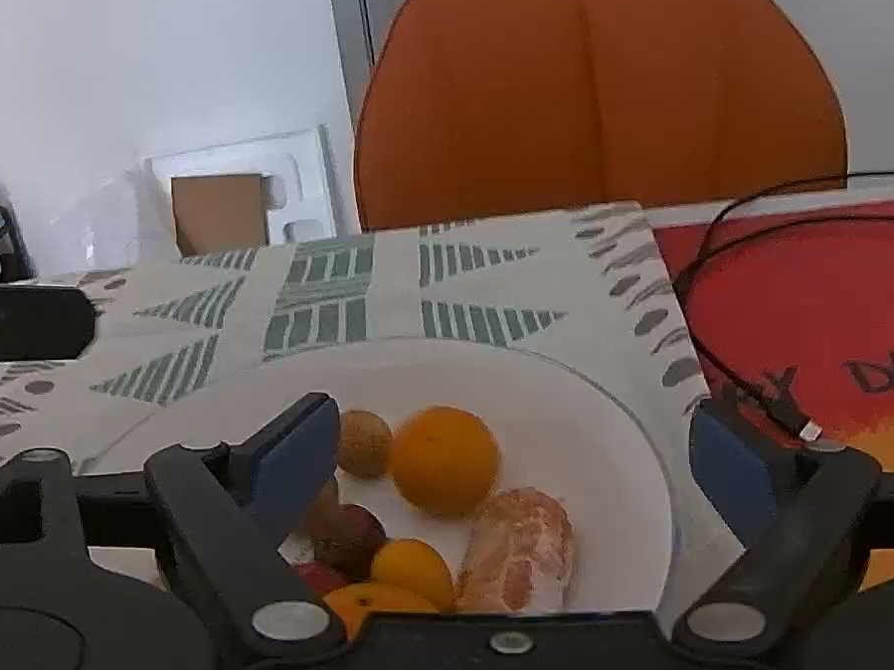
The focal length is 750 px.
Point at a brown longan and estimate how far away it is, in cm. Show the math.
Location: (363, 441)
Edge pixels: (362, 479), (368, 410)
Size in pixels = sqrt((368 - 362)^2 + (479 - 410)^2) = 69 px
Actual size ≈ 2.6 cm
Distance from the camera = focal length * actual size / size in pixels = 750 * 2.6 / 69 = 28.3 cm
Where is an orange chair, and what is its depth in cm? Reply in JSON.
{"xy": [600, 91], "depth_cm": 74.5}
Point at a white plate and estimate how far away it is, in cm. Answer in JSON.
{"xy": [595, 405], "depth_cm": 24.6}
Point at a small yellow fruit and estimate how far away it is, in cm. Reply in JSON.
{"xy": [413, 569], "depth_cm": 19.7}
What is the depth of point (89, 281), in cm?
48.6
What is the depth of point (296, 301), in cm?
41.7
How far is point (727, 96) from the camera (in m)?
0.712
